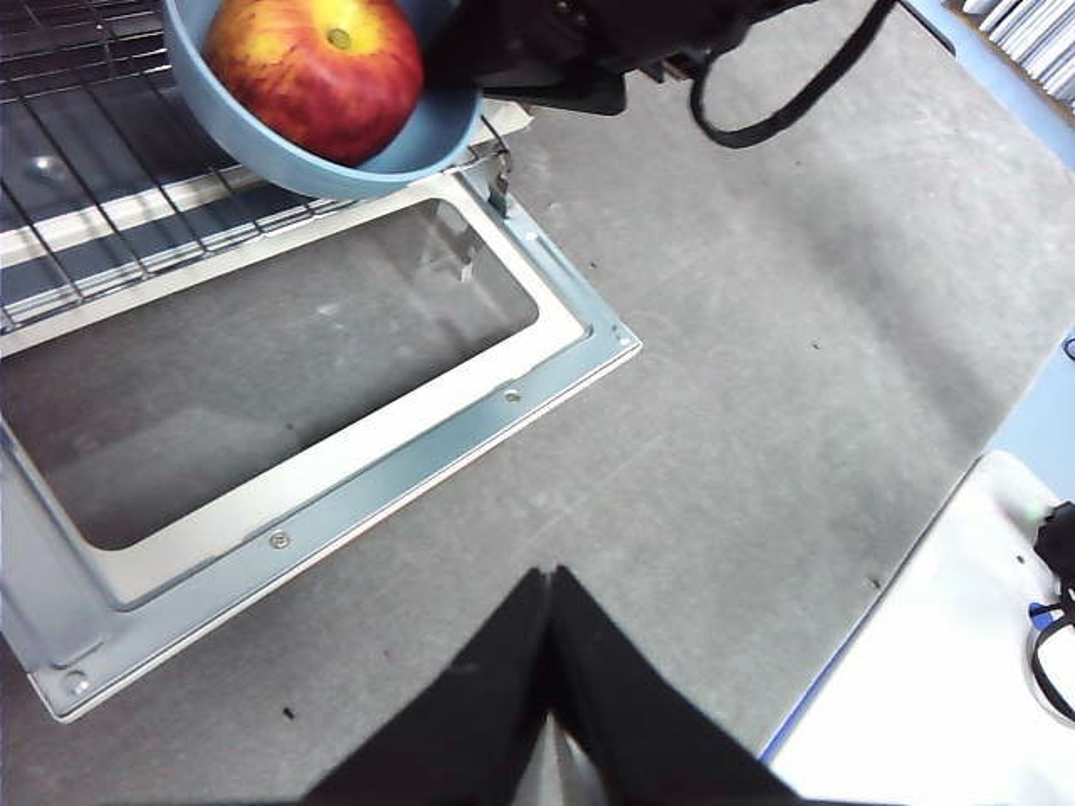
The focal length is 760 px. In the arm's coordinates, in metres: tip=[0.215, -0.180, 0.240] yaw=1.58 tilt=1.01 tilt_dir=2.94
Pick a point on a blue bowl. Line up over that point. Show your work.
Blue bowl: pixel (373, 183)
Going straight down, the gripper lands at: (371, 800)
Offset right in the picture ≈ -0.042 m
Offset up in the picture ≈ 0.183 m
Picture right, in the arm's axes = (cos(yaw), sin(yaw)) = (cos(1.58), sin(1.58)) = (-0.009, 1.000)
Picture up, in the arm's axes = (-sin(yaw), cos(yaw)) = (-1.000, -0.009)
Move = offset right * picture right + offset up * picture up = -0.042 * (-0.009, 1.000) + 0.183 * (-1.000, -0.009) = (-0.183, -0.044) m
New position = tip + move = (0.215, -0.180) + (-0.183, -0.044) = (0.032, -0.224) m
Length of the move = sqrt((-0.183)^2 + (-0.044)^2) = 0.188 m
Lined up to begin with (within 0.02 m)? 0.188 >= 0.02, so no
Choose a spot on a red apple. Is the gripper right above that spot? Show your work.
Red apple: pixel (319, 68)
Going straight down, the gripper lands at: (371, 800)
Offset right in the picture ≈ -0.066 m
Offset up in the picture ≈ 0.204 m
Picture right, in the arm's axes = (cos(yaw), sin(yaw)) = (cos(1.58), sin(1.58)) = (-0.009, 1.000)
Picture up, in the arm's axes = (-sin(yaw), cos(yaw)) = (-1.000, -0.009)
Move = offset right * picture right + offset up * picture up = -0.066 * (-0.009, 1.000) + 0.204 * (-1.000, -0.009) = (-0.203, -0.068) m
New position = tip + move = (0.215, -0.180) + (-0.203, -0.068) = (0.012, -0.248) m
Length of the move = sqrt((-0.203)^2 + (-0.068)^2) = 0.214 m
Lined up (within 0.02 m)? 0.214 >= 0.02, so no
